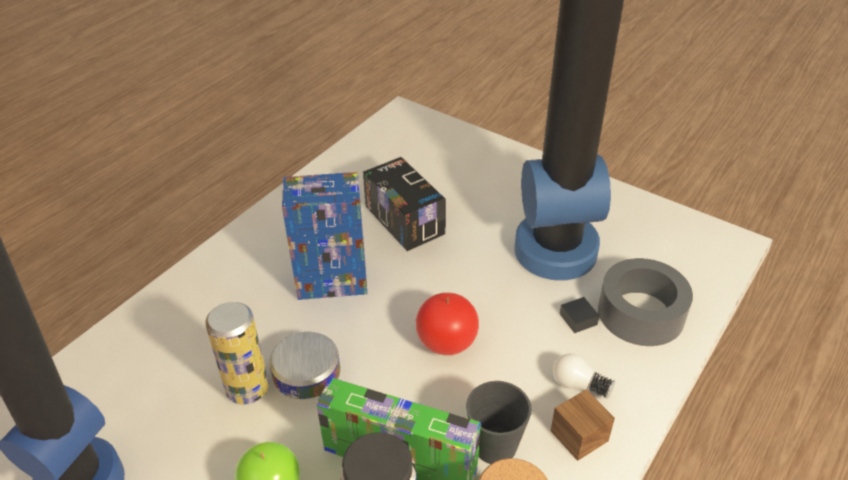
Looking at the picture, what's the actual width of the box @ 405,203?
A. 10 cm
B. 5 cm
A
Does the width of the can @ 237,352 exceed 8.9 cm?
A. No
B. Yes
A
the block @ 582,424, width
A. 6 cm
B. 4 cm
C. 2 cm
A
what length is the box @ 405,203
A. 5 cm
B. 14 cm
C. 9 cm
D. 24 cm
B
